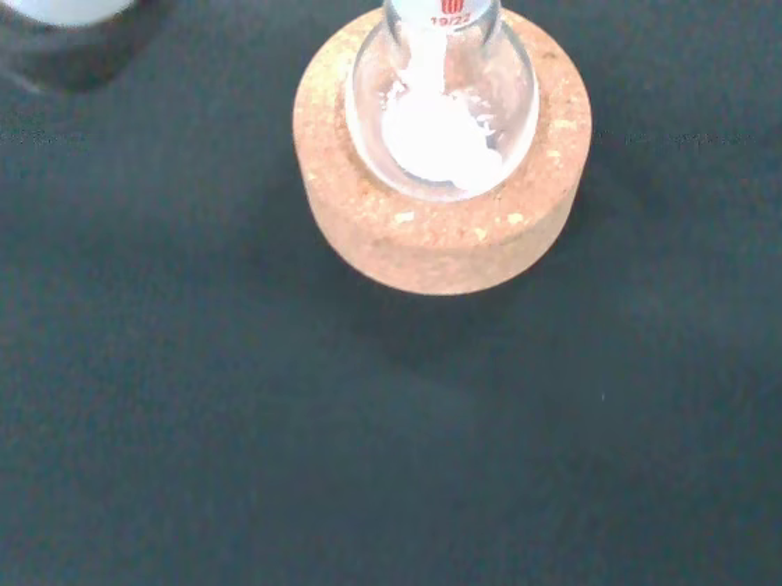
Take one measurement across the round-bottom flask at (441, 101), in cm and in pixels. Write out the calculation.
True span ≈ 4.9 cm
Endpoints: (346, 101), (538, 101)
Span in the image = 538 - 346 = 192 px
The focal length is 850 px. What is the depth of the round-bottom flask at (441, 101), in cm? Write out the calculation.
Depth = focal length · true span / span in the image = 850 · 4.9 / 192 = 21.7 cm
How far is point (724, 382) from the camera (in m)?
0.229
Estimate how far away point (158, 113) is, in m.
0.256
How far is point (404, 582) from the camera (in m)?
0.207
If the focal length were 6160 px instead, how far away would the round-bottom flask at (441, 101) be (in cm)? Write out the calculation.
Depth = focal length · true span / span in the image = 6160 · 4.9 / 192 = 157.2 cm
